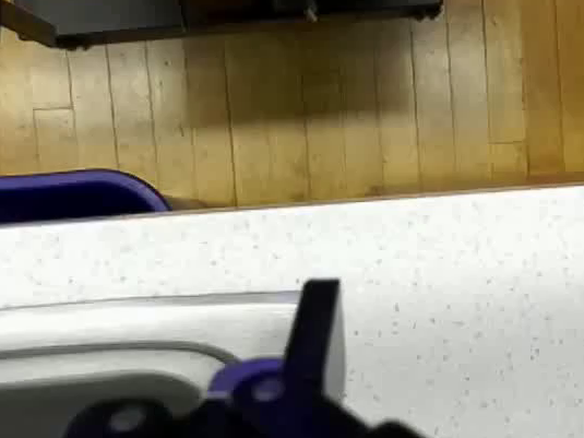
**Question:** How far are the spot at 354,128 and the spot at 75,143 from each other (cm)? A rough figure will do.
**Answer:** approx 43 centimetres

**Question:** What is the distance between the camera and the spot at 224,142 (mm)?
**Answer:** I'd say 1268 millimetres.

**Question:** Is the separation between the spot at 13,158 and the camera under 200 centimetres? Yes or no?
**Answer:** Yes

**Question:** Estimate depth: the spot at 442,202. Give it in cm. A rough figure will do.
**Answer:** The camera is 40 centimetres from the spot at 442,202.

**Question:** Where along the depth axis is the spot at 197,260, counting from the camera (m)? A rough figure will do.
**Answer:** 0.41 metres or so.

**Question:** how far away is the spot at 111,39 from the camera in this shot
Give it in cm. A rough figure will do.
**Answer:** Depth: 124 centimetres.

